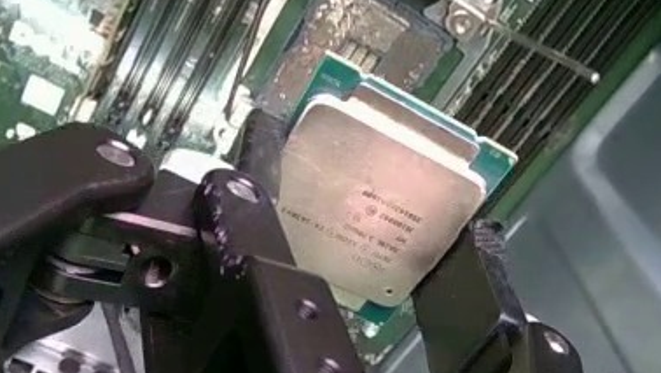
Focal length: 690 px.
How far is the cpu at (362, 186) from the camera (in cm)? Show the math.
True size ≈ 4.3 cm
Edges: (284, 141), (455, 240)
Apparent size = √((455 - 284)² + (240 - 141)²) = 198 px
Depth = focal length · true size / apparent size = 690 · 4.3 / 198 = 15.0 cm
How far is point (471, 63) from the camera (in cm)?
25.5
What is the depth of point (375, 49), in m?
0.251
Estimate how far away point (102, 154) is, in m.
0.102
